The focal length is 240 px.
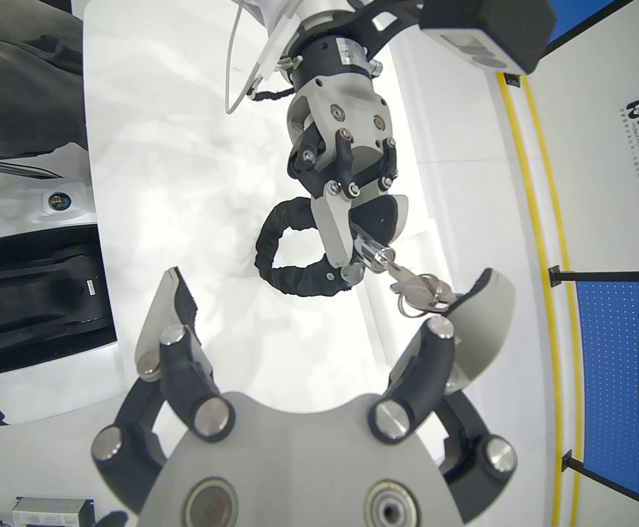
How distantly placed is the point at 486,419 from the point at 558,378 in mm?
823

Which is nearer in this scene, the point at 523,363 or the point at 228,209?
the point at 228,209

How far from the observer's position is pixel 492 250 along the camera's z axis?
1428mm

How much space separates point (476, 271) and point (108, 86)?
5.562 feet

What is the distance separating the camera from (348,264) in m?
0.16

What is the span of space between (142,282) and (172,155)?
0.670 ft

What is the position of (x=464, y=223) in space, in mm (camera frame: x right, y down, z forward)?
(899, -174, 1361)

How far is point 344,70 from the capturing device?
15.8 centimetres

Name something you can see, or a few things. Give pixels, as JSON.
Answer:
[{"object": "key ring", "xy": [410, 309]}]

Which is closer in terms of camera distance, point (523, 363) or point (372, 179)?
point (372, 179)

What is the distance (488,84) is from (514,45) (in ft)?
6.88

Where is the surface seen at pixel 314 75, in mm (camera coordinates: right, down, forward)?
(3, -124, 161)

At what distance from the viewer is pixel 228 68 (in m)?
0.41

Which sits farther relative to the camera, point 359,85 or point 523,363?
point 523,363

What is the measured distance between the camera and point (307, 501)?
0.05 metres

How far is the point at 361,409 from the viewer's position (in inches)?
2.40

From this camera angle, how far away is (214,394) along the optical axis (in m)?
0.07

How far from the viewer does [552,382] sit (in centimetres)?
157.5
